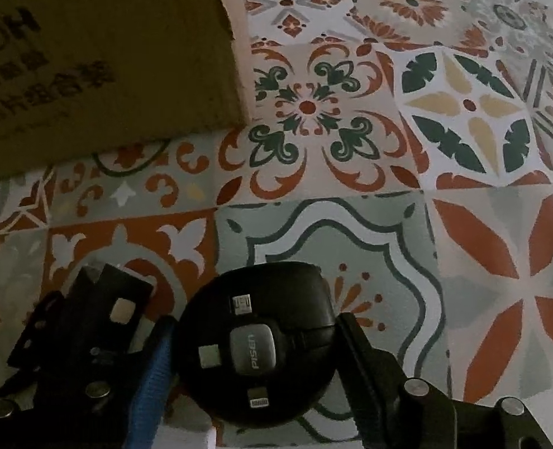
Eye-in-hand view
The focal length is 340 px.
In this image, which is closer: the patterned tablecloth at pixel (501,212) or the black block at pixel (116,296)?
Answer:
The black block is in front.
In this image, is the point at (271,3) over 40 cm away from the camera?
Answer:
no
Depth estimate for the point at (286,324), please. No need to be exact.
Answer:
I'd say 10 cm.
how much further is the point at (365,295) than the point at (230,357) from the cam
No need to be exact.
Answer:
3 cm.
